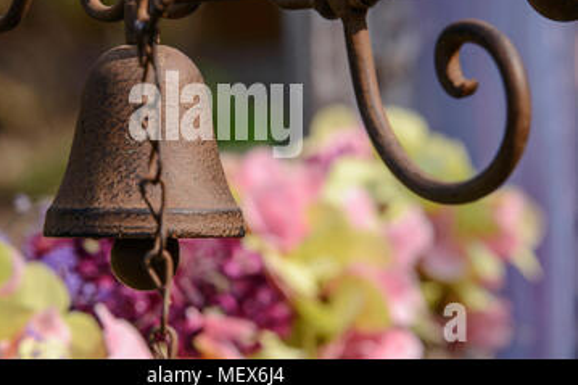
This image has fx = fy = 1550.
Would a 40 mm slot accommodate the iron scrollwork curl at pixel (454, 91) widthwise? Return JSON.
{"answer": false}
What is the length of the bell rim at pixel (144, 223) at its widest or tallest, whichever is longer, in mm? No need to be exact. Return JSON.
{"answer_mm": 78}
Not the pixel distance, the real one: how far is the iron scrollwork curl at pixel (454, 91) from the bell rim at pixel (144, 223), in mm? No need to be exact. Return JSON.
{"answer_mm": 132}
